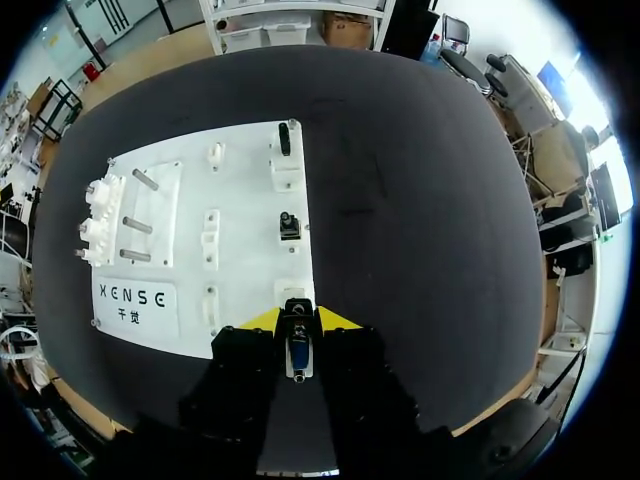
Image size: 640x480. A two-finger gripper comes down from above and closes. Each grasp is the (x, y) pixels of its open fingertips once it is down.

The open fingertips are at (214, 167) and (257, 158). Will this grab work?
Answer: No

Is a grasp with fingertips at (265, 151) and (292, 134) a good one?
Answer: Yes

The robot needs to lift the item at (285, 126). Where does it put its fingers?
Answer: [[255, 153], [314, 152]]

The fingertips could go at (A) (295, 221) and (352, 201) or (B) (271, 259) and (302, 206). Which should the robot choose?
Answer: B

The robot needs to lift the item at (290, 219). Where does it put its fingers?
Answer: [[268, 232], [313, 232]]

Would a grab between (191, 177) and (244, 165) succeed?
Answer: No

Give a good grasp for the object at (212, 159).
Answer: [[203, 157], [231, 154]]

